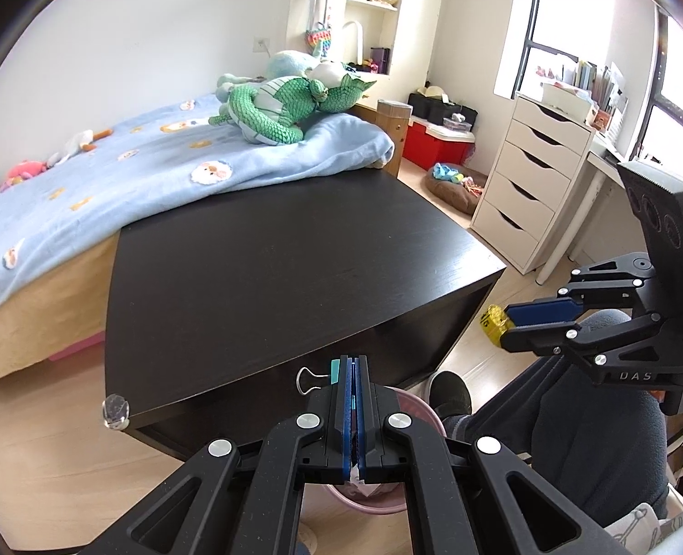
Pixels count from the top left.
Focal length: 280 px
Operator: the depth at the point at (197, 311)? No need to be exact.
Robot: Approx. 30 centimeters
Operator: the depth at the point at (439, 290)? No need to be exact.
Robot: Approx. 36 centimeters
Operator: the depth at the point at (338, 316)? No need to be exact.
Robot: Approx. 31 centimeters
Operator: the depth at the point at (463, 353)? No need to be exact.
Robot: Approx. 73 centimeters
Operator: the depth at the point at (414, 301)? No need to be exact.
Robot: Approx. 34 centimeters
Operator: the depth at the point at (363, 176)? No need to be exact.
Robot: Approx. 60 centimeters
